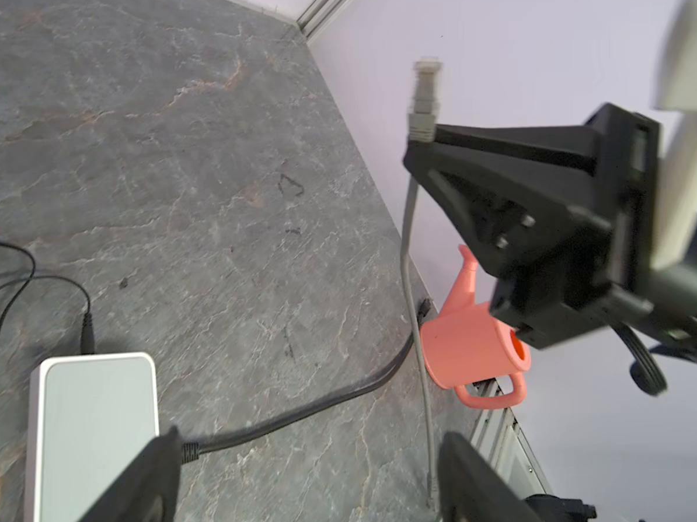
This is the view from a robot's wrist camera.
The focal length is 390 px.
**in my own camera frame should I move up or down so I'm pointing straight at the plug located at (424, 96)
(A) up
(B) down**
(A)

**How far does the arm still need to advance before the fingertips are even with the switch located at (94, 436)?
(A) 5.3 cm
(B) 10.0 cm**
(B)

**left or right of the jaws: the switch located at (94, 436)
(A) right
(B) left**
(B)

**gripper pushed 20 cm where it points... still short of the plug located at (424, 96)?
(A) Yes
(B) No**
(B)

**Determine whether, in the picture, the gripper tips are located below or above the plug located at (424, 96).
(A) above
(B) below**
(B)

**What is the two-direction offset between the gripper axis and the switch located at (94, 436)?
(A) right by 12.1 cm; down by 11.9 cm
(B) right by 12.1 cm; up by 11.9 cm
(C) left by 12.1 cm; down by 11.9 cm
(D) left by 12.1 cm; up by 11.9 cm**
(C)

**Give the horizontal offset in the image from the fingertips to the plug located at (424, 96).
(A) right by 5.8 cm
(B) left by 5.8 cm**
(A)

